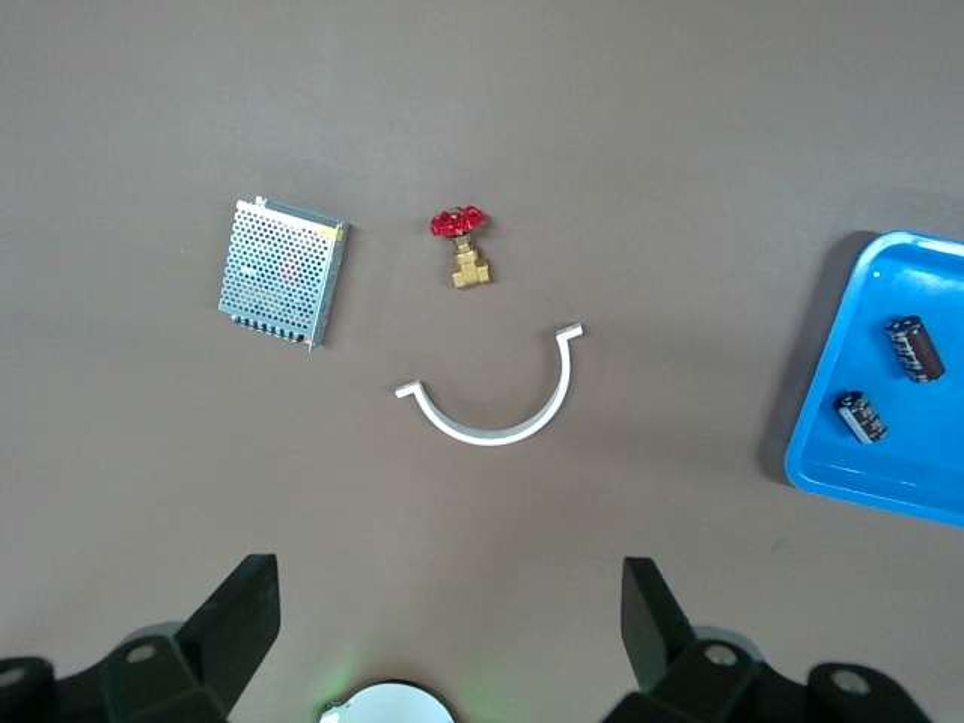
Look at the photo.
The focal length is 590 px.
### Camera distance of the tray? (in centimeters)
60.3

### Camera distance of the white curved bracket? (in centimeters)
60.7

### Camera distance of the dark brown cylindrical electrolytic capacitor at (909, 335)? (in centimeters)
54.7

### What does the dark brown cylindrical electrolytic capacitor at (909, 335) measure lengthwise? (in centimeters)
6.5

### Measure the dark brown cylindrical electrolytic capacitor at (909, 335) to the white curved bracket at (487, 437), straight line. (in centimeters)
41.7

